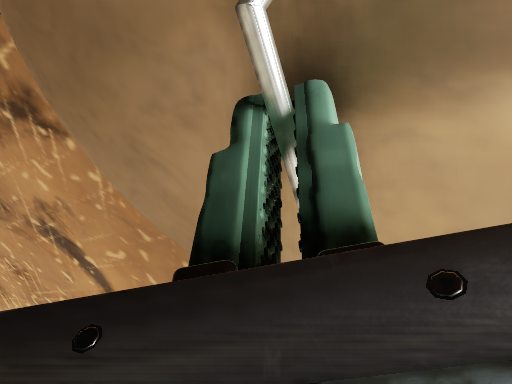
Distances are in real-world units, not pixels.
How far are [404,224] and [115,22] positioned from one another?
13.2 centimetres

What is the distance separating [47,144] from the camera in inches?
12.97

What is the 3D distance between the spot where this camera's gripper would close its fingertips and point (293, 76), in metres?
0.013

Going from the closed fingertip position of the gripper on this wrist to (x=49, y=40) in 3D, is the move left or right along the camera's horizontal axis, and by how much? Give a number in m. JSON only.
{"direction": "left", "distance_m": 0.102}

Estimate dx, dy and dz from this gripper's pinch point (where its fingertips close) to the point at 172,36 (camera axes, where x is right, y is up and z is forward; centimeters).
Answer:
(-4.0, 3.1, 1.5)

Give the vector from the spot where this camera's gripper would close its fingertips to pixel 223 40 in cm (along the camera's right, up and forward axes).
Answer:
(-2.1, 2.6, 0.6)

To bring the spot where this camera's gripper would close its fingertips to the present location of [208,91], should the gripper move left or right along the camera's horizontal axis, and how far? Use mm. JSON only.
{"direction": "left", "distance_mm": 28}

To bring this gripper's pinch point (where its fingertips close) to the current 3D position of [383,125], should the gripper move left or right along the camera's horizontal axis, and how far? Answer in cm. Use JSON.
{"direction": "right", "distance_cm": 3.1}

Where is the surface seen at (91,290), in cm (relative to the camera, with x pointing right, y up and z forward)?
(-17.4, -10.4, 49.2)

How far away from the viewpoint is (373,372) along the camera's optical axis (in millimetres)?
52

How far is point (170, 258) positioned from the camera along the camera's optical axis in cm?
36.0

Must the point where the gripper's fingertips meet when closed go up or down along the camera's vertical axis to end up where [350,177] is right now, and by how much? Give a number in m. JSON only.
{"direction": "down", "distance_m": 0.022}

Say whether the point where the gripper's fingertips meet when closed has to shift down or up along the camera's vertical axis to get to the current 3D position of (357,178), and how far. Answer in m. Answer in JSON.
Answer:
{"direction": "down", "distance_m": 0.022}

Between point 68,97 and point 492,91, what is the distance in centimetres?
19.0

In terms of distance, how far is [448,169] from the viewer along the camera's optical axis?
5.90 inches

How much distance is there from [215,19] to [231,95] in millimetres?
28

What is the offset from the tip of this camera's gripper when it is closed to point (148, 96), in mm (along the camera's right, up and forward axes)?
(-55, 15, 43)

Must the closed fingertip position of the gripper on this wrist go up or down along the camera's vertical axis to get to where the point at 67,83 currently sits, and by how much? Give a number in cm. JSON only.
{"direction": "up", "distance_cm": 2.7}

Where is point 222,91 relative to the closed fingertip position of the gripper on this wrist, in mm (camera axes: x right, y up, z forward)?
(-22, 12, 21)

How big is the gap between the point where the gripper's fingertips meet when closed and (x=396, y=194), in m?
0.051
